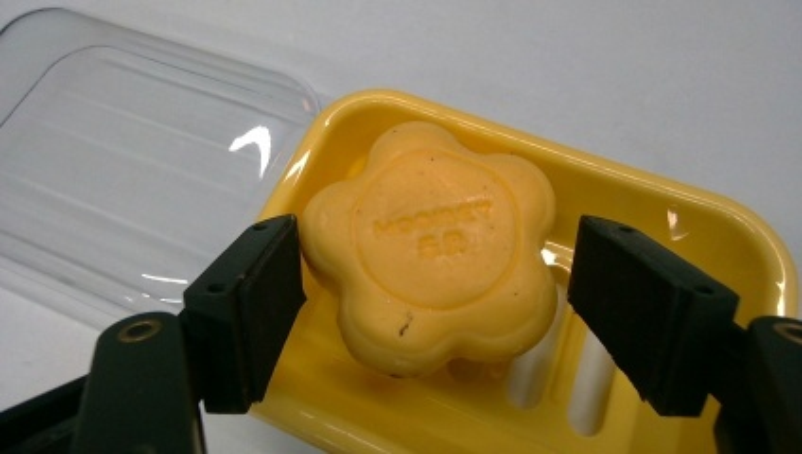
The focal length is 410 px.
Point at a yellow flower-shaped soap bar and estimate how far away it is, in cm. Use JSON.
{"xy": [424, 231], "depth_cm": 9.2}
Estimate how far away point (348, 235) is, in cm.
9.4
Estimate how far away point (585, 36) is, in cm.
17.0
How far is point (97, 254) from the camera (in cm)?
14.3
